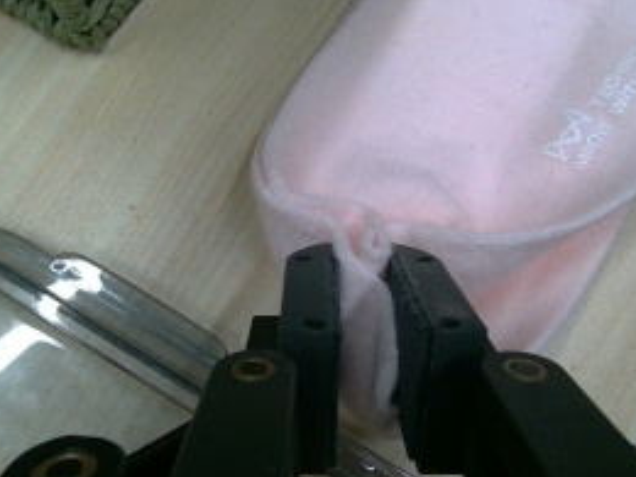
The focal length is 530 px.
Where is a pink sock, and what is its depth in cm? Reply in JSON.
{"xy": [490, 133], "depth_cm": 11.3}
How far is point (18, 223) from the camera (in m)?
0.117
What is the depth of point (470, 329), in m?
0.074
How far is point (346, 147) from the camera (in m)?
0.110
